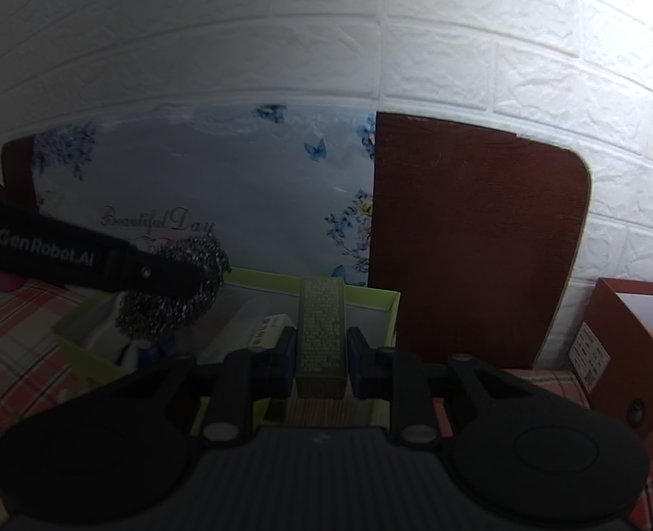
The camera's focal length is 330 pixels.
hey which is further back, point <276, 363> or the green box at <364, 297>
green box at <364, 297>
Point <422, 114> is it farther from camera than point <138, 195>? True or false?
false
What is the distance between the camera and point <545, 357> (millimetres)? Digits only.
345
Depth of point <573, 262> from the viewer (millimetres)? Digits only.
273
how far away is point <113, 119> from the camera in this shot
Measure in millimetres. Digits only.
304
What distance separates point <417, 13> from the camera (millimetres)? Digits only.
228
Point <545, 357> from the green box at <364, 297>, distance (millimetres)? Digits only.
257
